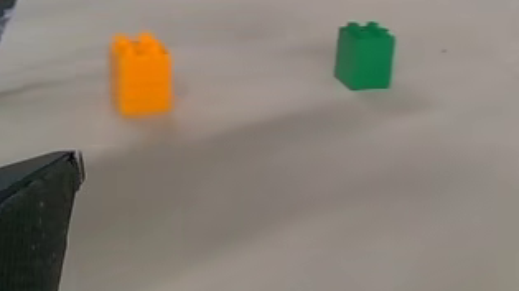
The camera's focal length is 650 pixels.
Input: Does the orange-yellow brick have a width larger than 60 mm? (Y/N)
Output: N.
